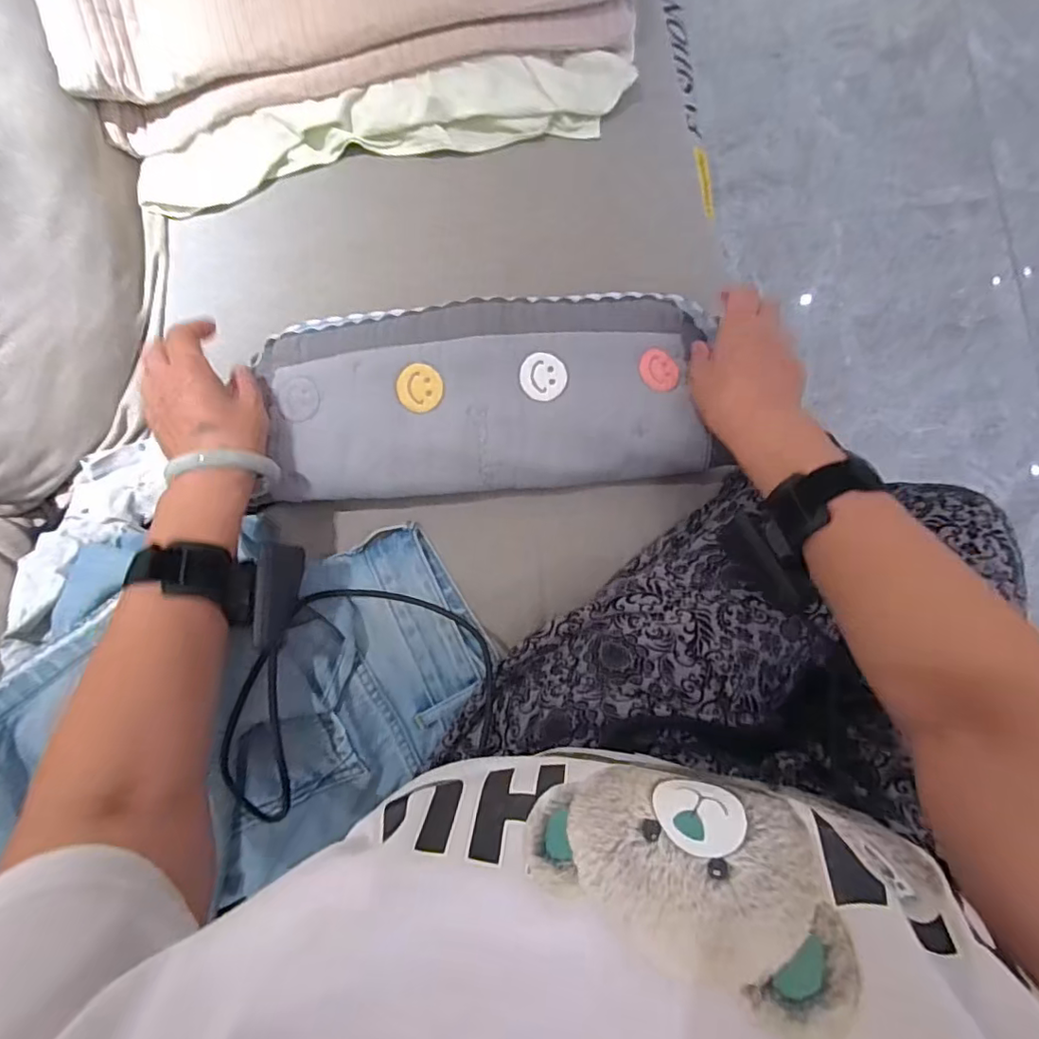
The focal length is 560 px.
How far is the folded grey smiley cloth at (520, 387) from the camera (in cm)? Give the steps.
Edge pixels: (255, 363), (710, 329)
Actual size ≈ 34.9 cm
Apparent size = √((710 - 255)² + (363 - 329)²) = 456 px
Distance from the camera = focal length × actual size / apparent size = 560 × 34.9 / 456 = 42.9 cm
